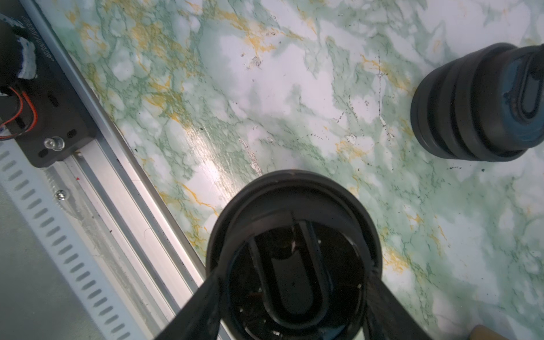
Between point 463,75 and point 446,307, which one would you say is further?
point 446,307

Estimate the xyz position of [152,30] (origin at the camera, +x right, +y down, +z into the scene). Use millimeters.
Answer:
(-119, -131, 201)

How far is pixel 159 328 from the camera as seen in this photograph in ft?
0.757

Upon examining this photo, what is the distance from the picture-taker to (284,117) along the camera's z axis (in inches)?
7.78

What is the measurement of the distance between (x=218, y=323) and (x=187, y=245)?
0.483ft

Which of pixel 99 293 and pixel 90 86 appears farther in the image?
pixel 99 293

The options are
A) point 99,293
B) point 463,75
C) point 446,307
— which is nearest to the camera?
point 463,75

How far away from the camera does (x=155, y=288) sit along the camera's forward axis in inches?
8.94

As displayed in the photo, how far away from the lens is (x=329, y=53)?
18.7cm

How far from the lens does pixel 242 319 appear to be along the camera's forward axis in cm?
8.8

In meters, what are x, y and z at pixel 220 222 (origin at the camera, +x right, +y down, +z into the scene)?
(-0.024, 0.024, 0.097)

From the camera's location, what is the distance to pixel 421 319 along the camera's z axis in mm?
205

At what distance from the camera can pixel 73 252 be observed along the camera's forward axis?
230 mm

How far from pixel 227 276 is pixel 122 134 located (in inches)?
7.97

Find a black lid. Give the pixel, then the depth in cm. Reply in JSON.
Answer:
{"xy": [292, 237], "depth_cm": 8.0}

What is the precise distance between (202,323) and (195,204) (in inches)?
6.06

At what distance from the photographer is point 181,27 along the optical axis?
198 mm

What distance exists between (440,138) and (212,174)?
22.3 centimetres
